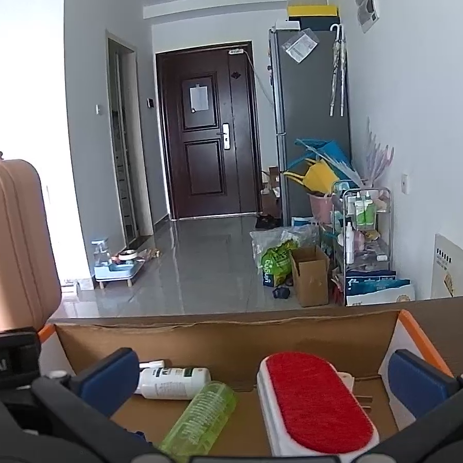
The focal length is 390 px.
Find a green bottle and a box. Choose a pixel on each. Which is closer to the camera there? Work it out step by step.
Green bottle: at (196, 430), depth ≈ 25.2 cm
Box: at (311, 264), depth ≈ 214.6 cm
Depths: 25.2 < 214.6
Answer: green bottle
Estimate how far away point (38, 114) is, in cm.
224.8
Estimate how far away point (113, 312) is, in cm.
240.6
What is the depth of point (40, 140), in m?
2.308
